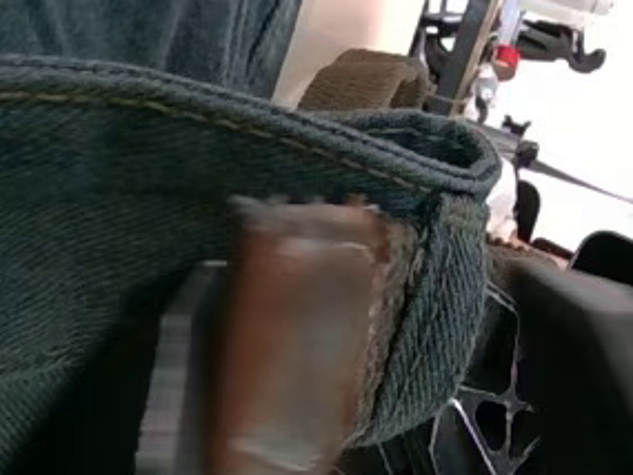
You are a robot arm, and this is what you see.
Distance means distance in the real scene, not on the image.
Measure the spot at pixel x=63, y=334 to the spot at pixel x=347, y=160, straight line. Roughly is fine. Spell it out.
Answer:
four centimetres
How far are the spot at pixel x=167, y=36 and the spot at pixel x=1, y=127 from each other? Roughly is fine. Spell it out.
Answer:
eight centimetres
I'm wondering how far the spot at pixel x=358, y=405 is from the spot at pixel x=372, y=81. Roughly is fine. Spell it out.
Answer:
twenty-three centimetres
